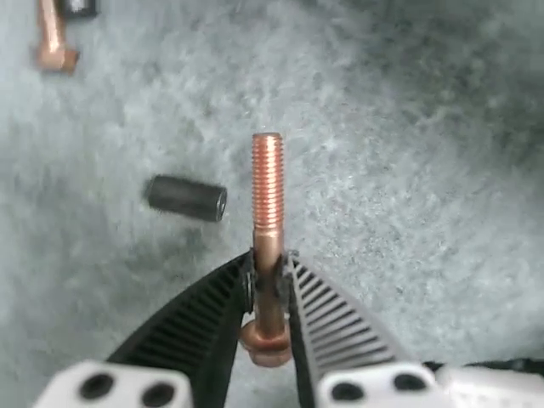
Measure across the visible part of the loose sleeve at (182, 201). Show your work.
Real size ≈ 1.8 cm
Opposite edges: (180, 214), (188, 179)
Size in pixels = √((188 - 180)² + (214 - 179)²) = 36 px
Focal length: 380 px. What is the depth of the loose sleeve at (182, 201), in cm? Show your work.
Distance = focal length · real size / size in pixels = 380 · 1.8 / 36 = 19.0 cm
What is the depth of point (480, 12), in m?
0.153
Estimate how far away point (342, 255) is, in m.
0.193
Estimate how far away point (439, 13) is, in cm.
15.5
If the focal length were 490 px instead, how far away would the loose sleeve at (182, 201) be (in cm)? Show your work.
Distance = focal length · real size / size in pixels = 490 · 1.8 / 36 = 24.5 cm
